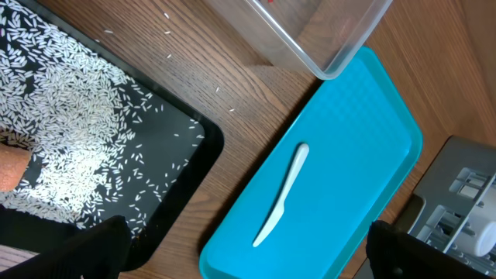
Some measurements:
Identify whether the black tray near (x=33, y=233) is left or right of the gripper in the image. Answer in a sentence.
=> To grasp the black tray, the jaws have to slide left.
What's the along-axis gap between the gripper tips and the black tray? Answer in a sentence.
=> To be level with the black tray, the gripper must still advance 4.0 inches.
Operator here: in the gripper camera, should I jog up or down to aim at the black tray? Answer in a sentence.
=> In the camera picture, the vertical way to aim at the black tray is down.
